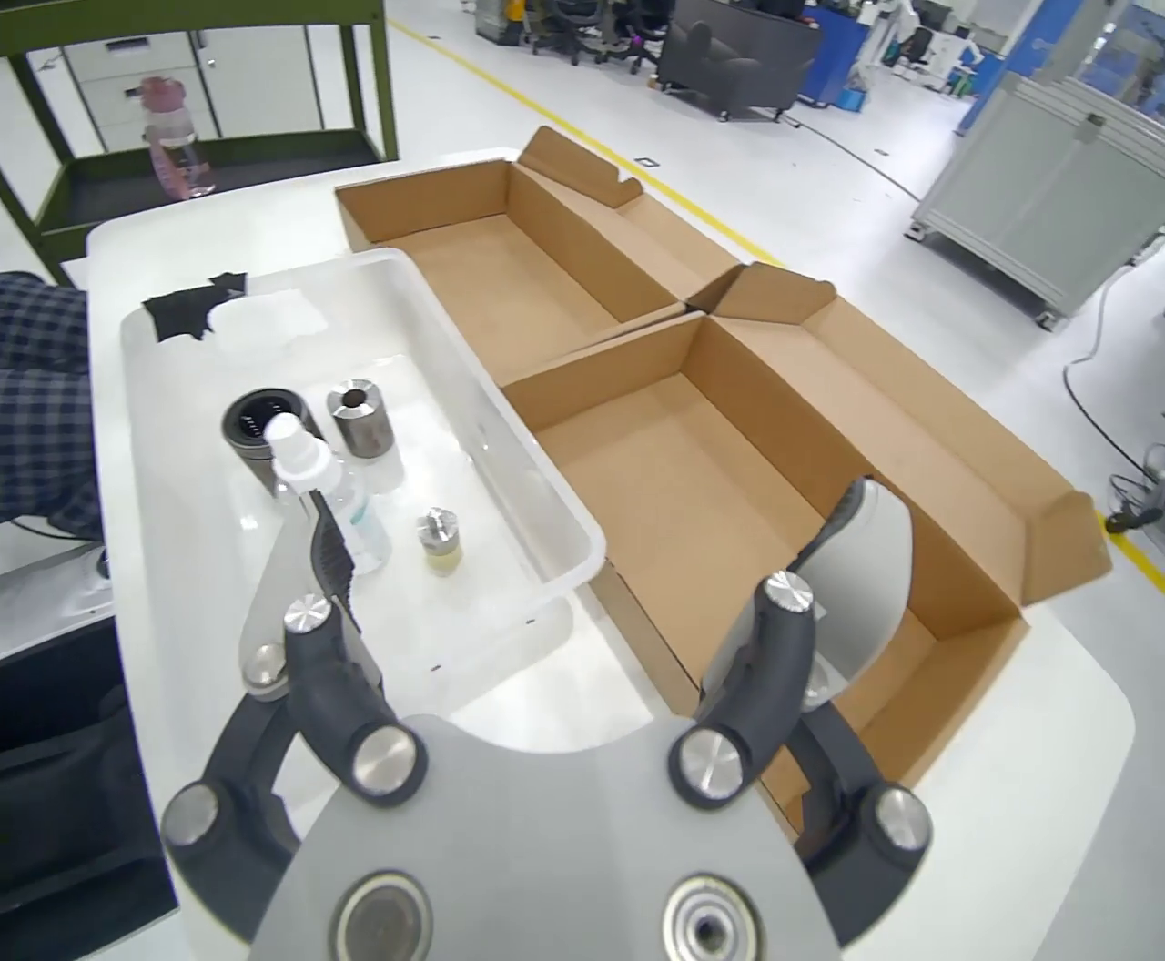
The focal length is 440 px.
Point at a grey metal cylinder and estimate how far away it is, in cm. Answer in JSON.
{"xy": [361, 419], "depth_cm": 30.9}
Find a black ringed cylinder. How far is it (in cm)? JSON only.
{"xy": [255, 427], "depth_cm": 29.0}
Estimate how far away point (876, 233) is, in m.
2.172
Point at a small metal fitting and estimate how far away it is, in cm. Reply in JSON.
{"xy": [439, 537], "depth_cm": 26.9}
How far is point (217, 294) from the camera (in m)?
0.292
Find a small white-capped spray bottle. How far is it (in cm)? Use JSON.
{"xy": [314, 474], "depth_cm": 20.5}
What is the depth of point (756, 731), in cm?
6.3
